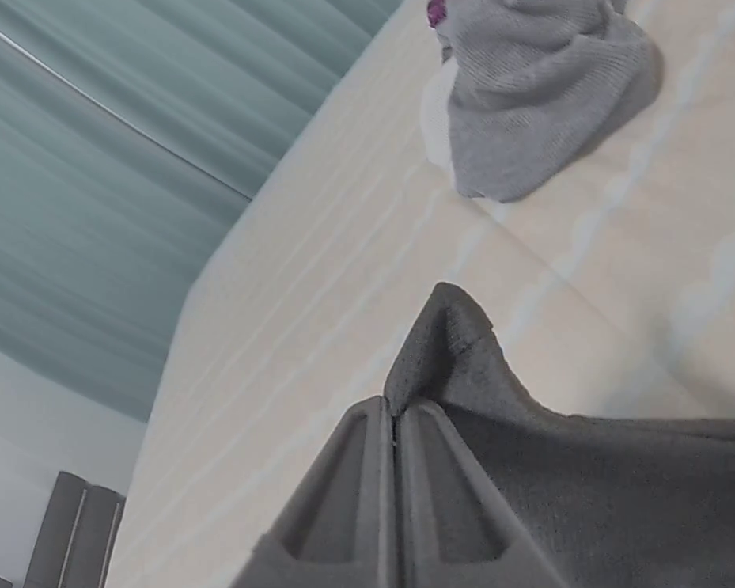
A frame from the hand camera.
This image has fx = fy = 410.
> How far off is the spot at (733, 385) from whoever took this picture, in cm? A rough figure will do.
About 13 centimetres from the camera.
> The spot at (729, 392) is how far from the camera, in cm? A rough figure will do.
The camera is 13 centimetres from the spot at (729, 392).
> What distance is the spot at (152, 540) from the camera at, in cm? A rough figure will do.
The spot at (152, 540) sits about 57 centimetres away.
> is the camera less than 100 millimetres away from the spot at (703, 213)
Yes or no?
no
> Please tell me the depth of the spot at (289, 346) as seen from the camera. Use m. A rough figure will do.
0.47 metres from the camera.
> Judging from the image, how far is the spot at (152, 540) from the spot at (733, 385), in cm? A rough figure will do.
Just about 74 centimetres.
